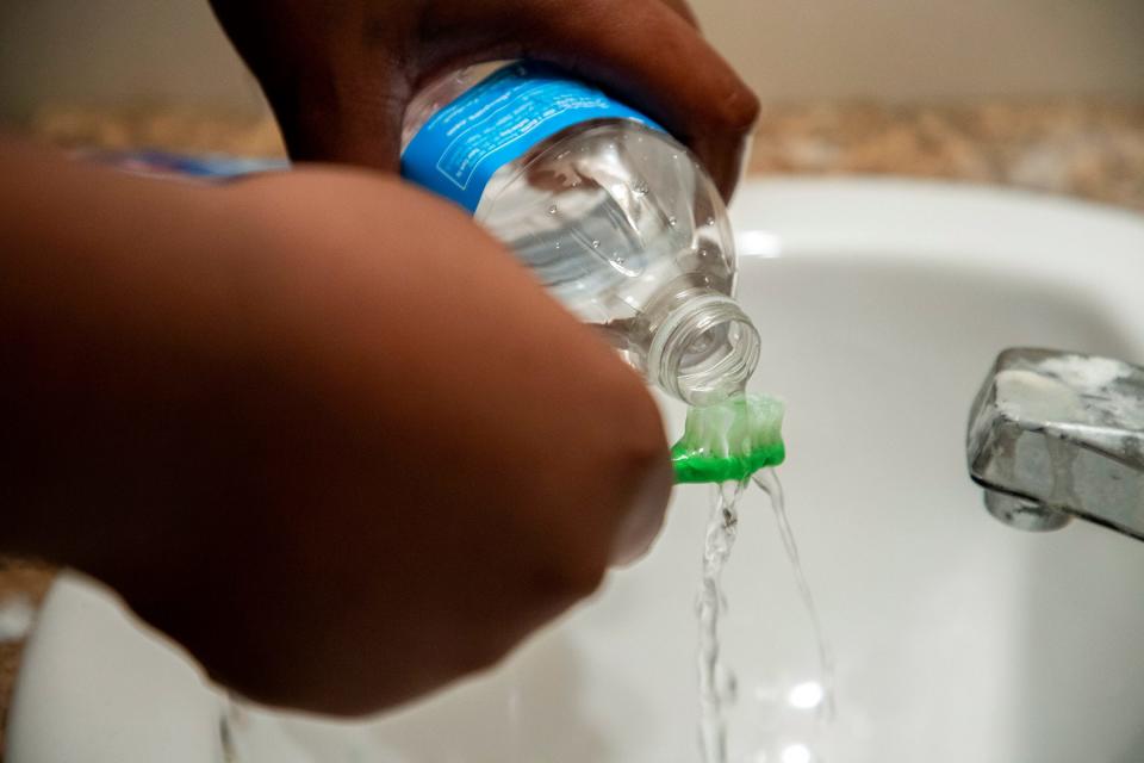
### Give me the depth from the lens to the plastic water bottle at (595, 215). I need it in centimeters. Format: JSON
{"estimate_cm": 40.1}

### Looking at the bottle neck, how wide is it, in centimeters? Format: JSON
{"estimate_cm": 2.6}

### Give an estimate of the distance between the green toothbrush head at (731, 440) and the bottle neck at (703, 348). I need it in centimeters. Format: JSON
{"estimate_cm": 2.7}

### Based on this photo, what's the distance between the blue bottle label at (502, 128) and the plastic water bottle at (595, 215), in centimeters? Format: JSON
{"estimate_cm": 4.0}

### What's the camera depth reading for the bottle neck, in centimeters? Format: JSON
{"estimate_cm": 38.3}

